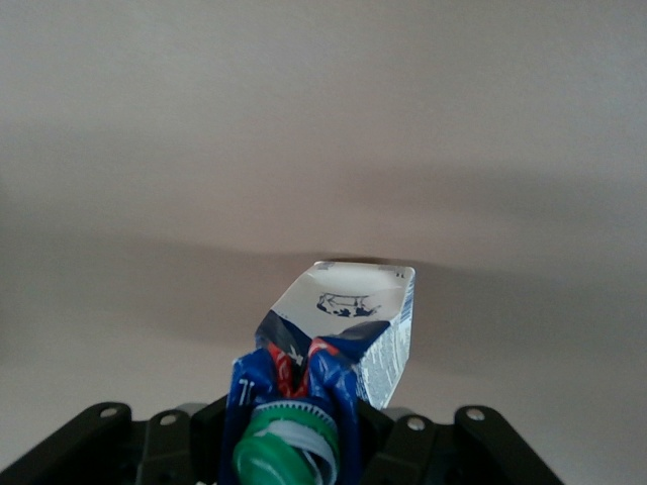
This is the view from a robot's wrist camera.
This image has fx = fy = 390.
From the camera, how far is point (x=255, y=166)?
~11.4 inches
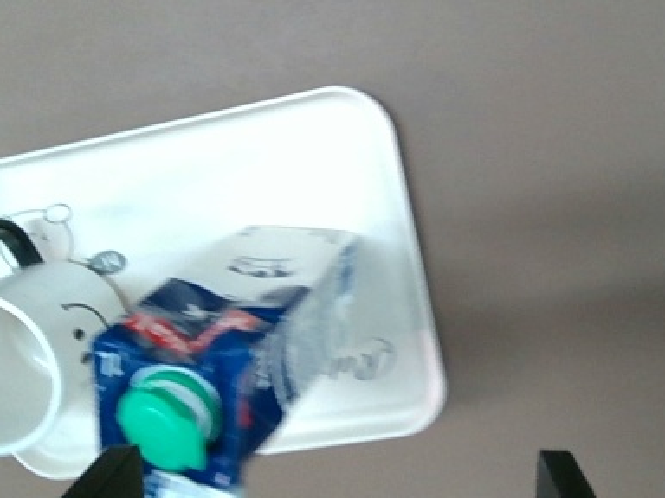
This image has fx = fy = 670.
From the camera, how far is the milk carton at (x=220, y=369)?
~9.5 inches
